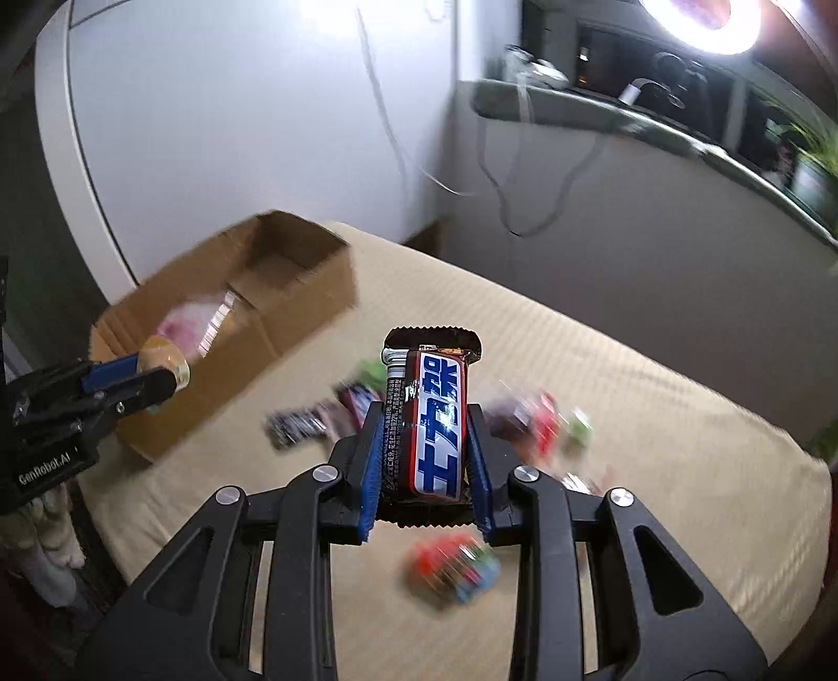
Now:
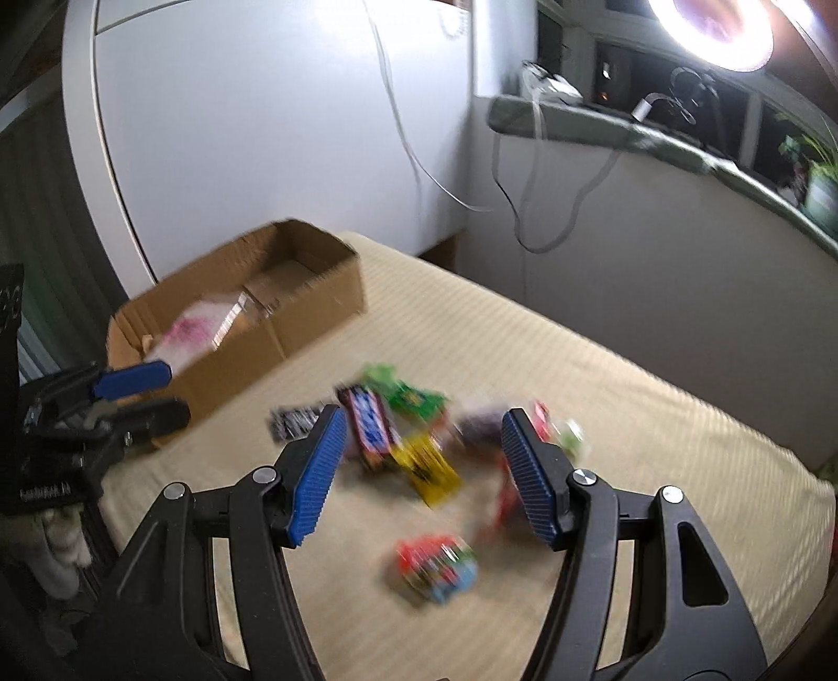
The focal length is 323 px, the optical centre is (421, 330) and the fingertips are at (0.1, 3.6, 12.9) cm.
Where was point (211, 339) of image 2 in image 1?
[199, 343]
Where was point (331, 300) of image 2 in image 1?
[322, 294]
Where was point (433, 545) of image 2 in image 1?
[451, 545]
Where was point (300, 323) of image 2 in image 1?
[291, 320]
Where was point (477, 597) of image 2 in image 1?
[500, 595]
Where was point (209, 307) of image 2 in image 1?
[193, 309]
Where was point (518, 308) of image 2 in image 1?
[515, 295]
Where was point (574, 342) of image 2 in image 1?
[573, 329]
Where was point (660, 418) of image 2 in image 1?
[660, 402]
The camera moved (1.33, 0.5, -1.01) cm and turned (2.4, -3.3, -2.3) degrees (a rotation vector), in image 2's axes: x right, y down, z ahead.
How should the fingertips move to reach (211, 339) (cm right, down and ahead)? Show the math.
In image 1: (199, 343)
Lens distortion: too large to triangulate
Estimated depth ≈ 23.6 cm
Right of the camera ≈ -18.0 cm
Down from the camera ≈ 0.8 cm
Offset = (right, down, depth) - fingertips = (-18.0, 0.8, 23.6) - (0.1, 3.6, 12.9) = (-18.1, -2.8, 10.7) cm
Between the fingers? no
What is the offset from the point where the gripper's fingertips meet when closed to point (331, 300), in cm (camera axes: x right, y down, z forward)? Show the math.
In image 1: (322, 294)
Lens distortion: too large to triangulate
Estimated depth ≈ 27.7 cm
Right of the camera ≈ -7.9 cm
Down from the camera ≈ -2.7 cm
Offset = (right, down, depth) - fingertips = (-7.9, -2.7, 27.7) - (0.1, 3.6, 12.9) = (-8.0, -6.3, 14.8) cm
Between the fingers? no
